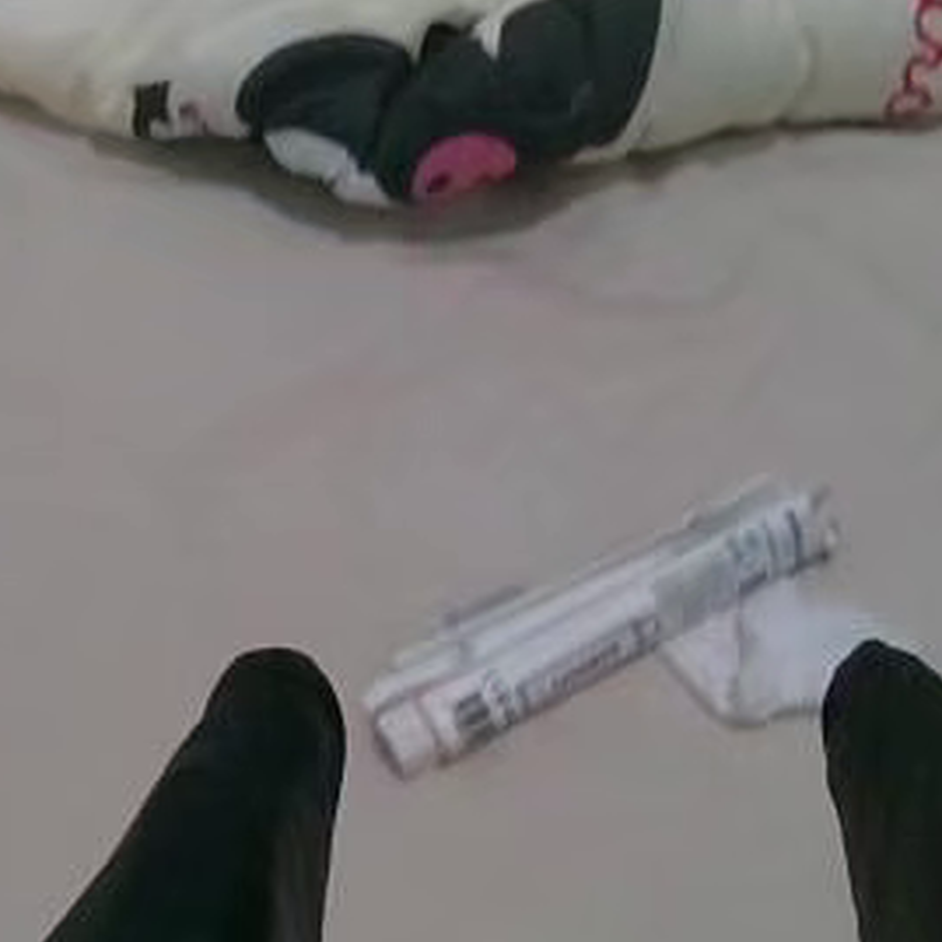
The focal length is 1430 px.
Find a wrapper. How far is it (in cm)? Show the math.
Location: (600, 628)
Endpoints: (372, 733), (811, 498)
Span in pixels = sqrt((811 - 372)^2 + (733 - 498)^2) = 498 px
Physical span ≈ 14.2 cm
Distance from the camera = focal length * physical span / span in pixels = 1430 * 14.2 / 498 = 40.8 cm
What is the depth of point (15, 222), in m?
0.517
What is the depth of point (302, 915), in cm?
8.9
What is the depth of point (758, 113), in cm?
50.9
